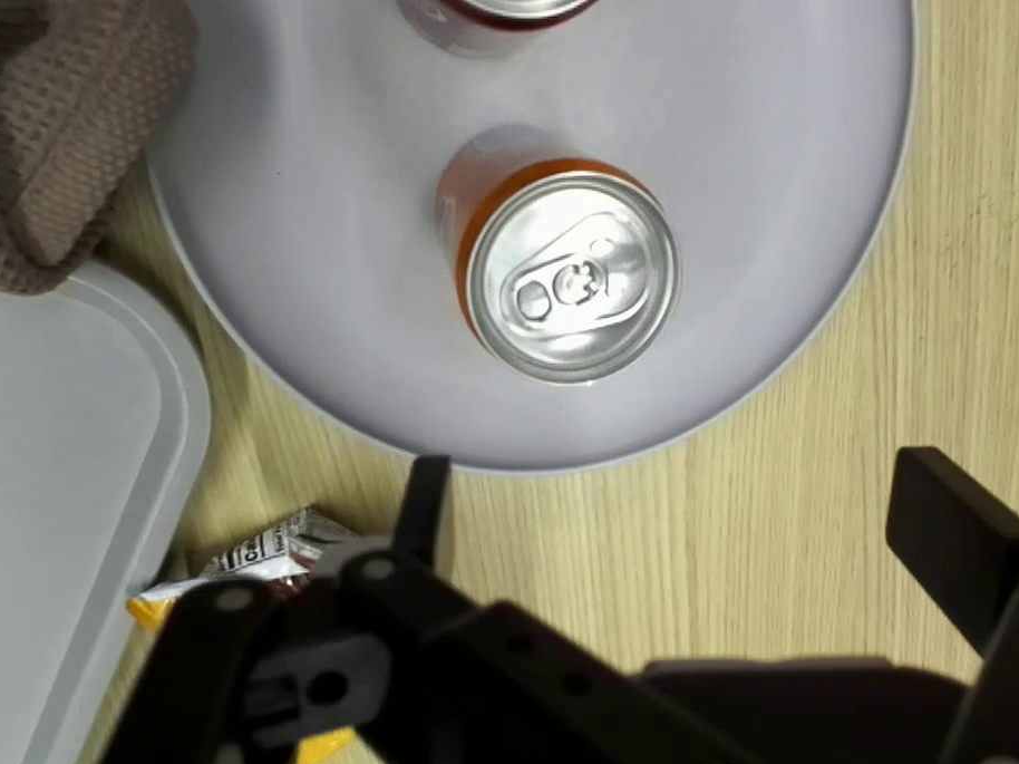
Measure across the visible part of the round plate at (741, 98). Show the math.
Actual size ≈ 25.3 cm
Opposite edges: (172, 235), (872, 235)
Apparent size = 872 - 172 = 700 px
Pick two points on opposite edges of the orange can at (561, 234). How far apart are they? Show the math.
Actual size ≈ 5.4 cm
Opposite edges: (499, 357), (599, 161)
Apparent size = sqrt((599 - 499)^2 + (357 - 161)^2) = 220 px
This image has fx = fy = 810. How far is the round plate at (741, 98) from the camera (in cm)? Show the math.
Distance from the camera = focal length * actual size / apparent size = 810 * 25.3 / 700 = 29.3 cm
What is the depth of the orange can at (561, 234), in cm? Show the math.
Distance from the camera = focal length * actual size / apparent size = 810 * 5.4 / 220 = 19.9 cm
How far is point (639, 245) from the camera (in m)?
0.200
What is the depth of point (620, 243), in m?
0.200
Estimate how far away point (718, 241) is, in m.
0.311
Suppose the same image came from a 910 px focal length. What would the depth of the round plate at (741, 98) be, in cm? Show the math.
Distance from the camera = focal length * actual size / apparent size = 910 * 25.3 / 700 = 32.9 cm
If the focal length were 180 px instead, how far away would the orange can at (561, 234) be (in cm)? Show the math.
Distance from the camera = focal length * actual size / apparent size = 180 * 5.4 / 220 = 4.4 cm
